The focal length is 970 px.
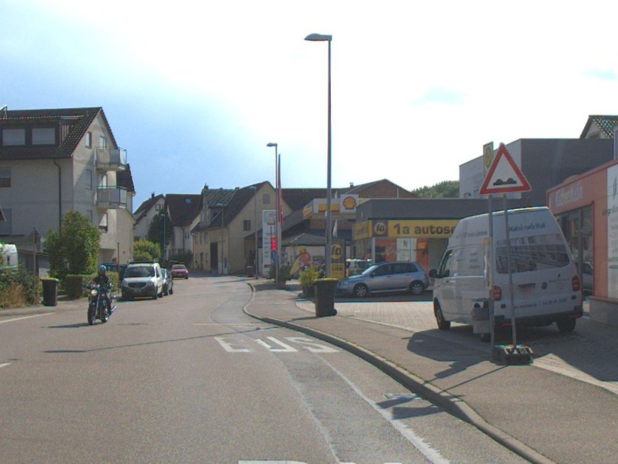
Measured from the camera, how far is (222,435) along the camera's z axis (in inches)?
352

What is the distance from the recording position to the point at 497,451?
8552mm

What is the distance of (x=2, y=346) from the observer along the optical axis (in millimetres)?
18967

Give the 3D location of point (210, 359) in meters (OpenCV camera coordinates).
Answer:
(-1.71, 2.11, 16.72)

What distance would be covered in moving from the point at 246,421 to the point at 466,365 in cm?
566

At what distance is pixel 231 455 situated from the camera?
26.6 ft

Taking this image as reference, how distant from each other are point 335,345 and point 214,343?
251cm

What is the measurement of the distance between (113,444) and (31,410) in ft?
7.95

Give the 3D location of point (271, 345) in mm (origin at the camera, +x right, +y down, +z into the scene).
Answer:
(-767, 2205, 19687)

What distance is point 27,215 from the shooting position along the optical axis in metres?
66.5

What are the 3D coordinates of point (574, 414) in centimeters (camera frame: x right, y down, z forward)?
(277, 182, 1017)

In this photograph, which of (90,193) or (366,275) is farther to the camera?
(90,193)

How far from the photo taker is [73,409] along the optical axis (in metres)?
10.6

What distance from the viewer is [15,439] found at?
8.58m

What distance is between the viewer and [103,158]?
70.3 meters

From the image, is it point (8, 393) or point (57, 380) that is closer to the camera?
point (8, 393)

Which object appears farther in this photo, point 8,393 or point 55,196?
point 55,196

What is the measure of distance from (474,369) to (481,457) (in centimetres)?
594

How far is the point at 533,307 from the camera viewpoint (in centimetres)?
1856

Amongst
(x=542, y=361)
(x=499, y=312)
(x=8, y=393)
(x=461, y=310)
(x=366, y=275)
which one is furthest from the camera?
(x=366, y=275)

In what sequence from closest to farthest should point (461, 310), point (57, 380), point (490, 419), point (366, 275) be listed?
point (490, 419) < point (57, 380) < point (461, 310) < point (366, 275)

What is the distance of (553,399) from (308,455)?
3986 mm

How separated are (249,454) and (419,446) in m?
1.61
